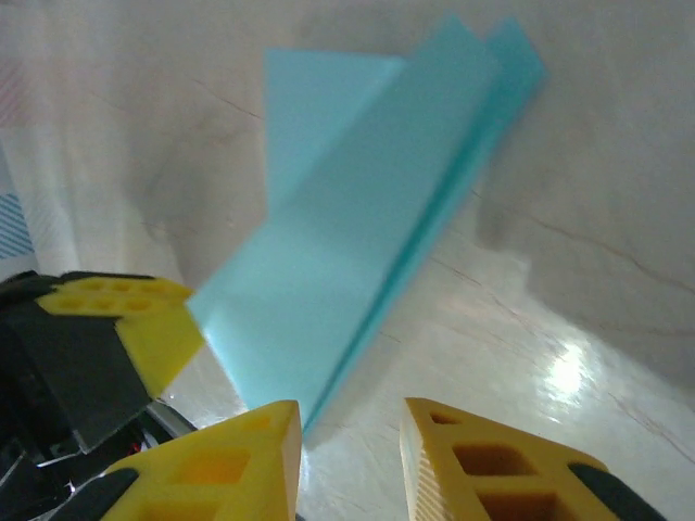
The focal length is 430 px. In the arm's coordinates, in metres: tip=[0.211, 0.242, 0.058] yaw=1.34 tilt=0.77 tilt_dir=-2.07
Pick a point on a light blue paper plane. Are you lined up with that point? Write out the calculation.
Light blue paper plane: at (380, 141)
Spot straight below the gripper: (459, 347)
Gap right in the image ≈ -0.025 m
Gap up in the image ≈ 0.059 m
Image right, in the arm's axes = (cos(yaw), sin(yaw)) = (cos(1.34), sin(1.34)) = (0.229, 0.973)
Image up, in the arm's axes = (-sin(yaw), cos(yaw)) = (-0.973, 0.229)
Move = gap right * image right + gap up * image up = -0.025 * (0.229, 0.973) + 0.059 * (-0.973, 0.229) = (-0.063, -0.011) m
New position = tip + move = (0.211, 0.242) + (-0.063, -0.011) = (0.148, 0.231) m
Distance to move = sqrt((-0.063)^2 + (-0.011)^2) = 0.064 m
Lined up (within 0.02 m)? 0.064 >= 0.02, so no
